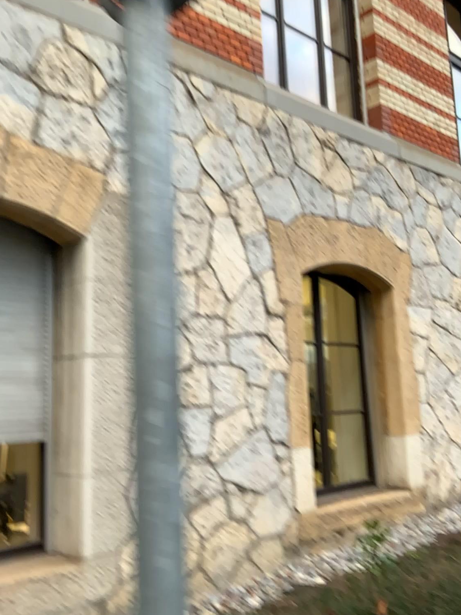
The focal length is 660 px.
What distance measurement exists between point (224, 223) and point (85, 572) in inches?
94.5

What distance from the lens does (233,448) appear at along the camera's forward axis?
4521mm

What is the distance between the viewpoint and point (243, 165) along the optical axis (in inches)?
195

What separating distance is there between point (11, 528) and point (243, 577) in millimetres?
1528

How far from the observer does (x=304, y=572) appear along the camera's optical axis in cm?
447

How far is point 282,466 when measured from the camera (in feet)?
15.8

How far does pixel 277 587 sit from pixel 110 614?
118 cm

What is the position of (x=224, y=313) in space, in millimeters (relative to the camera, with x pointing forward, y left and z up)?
(4560, 41, -38)

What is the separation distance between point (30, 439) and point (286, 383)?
191 cm

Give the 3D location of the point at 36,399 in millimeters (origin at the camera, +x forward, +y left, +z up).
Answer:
(3968, 1150, -544)

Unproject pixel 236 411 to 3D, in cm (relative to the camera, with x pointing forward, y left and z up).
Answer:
(457, -4, -72)

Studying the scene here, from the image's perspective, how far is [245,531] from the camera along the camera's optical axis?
4516 millimetres

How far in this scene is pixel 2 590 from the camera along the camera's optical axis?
332 centimetres

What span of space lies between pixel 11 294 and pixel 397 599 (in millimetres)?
2644

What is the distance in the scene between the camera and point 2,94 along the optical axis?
3.66 metres

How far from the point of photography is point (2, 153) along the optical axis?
3.62 meters

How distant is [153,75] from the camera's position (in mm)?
1106
